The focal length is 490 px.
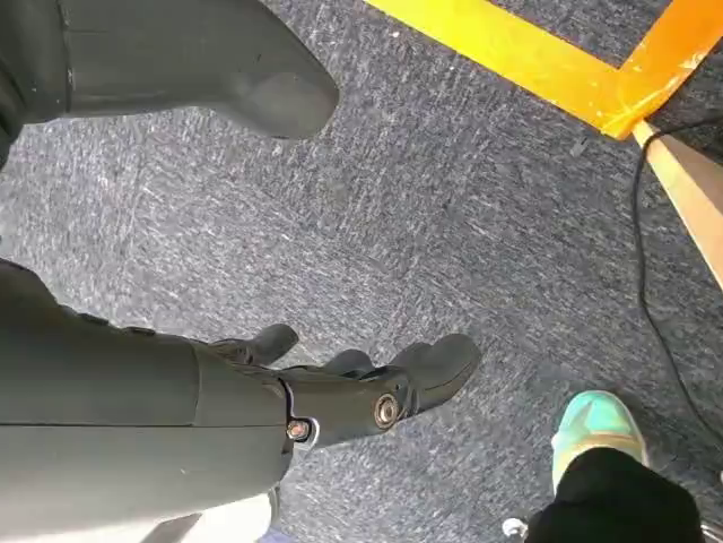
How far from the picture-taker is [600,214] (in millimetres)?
637

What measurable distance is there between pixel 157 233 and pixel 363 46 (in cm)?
54.7

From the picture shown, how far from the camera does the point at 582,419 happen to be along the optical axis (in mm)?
697

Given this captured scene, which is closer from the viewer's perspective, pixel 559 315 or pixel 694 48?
pixel 694 48

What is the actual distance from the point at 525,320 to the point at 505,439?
236mm

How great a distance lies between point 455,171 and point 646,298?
304 mm

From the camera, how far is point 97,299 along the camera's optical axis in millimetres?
1105

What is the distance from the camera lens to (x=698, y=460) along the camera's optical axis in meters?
0.722

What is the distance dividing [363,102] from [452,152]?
0.144 metres

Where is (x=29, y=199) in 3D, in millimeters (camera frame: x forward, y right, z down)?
(1056, -739, -160)

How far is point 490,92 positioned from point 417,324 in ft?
1.219

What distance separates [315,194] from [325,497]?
694 mm

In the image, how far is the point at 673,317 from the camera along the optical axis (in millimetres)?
655

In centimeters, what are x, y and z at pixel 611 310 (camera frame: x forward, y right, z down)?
(68.2, 34.4, 5.4)

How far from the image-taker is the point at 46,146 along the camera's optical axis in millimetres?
969

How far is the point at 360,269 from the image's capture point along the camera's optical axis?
2.654 ft

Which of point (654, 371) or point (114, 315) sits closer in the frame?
point (654, 371)

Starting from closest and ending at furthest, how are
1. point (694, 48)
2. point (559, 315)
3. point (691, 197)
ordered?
point (691, 197)
point (694, 48)
point (559, 315)

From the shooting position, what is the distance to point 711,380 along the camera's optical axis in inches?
26.37

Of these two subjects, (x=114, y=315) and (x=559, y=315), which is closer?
(x=559, y=315)

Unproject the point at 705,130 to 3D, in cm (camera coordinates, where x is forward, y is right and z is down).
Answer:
(56.2, 38.8, -15.9)

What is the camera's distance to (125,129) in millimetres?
872

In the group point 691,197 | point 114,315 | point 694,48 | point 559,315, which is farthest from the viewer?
point 114,315
